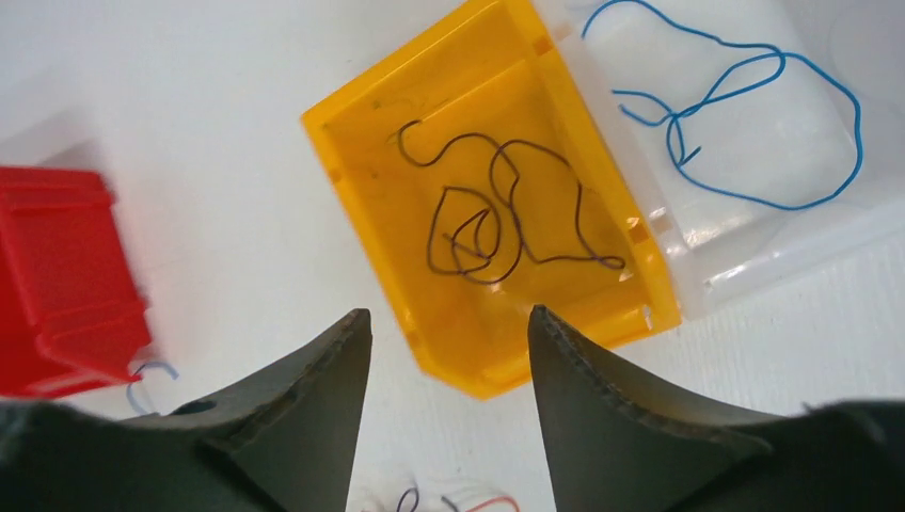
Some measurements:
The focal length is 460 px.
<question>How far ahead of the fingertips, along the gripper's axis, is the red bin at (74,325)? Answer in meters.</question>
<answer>0.083 m</answer>
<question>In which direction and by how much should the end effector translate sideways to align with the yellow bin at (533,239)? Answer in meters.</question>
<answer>right: 0.053 m</answer>
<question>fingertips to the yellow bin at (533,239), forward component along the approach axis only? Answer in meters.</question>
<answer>0.102 m</answer>
